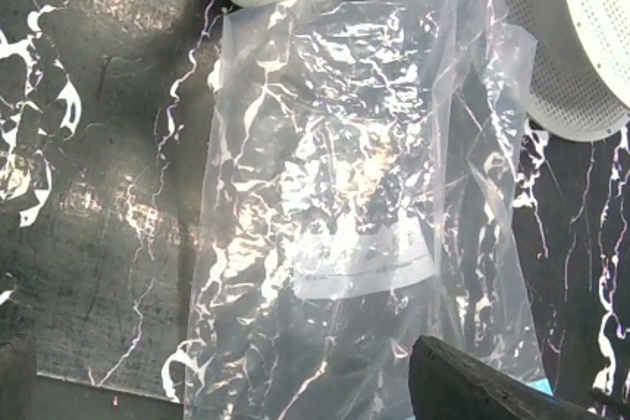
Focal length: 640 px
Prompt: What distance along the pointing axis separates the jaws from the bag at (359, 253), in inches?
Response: 7.2 inches.

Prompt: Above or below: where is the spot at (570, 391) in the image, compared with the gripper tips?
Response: Below.

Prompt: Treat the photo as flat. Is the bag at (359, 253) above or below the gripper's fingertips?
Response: Above.

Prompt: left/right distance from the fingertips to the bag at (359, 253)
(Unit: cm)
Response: 8.4 centimetres to the right.

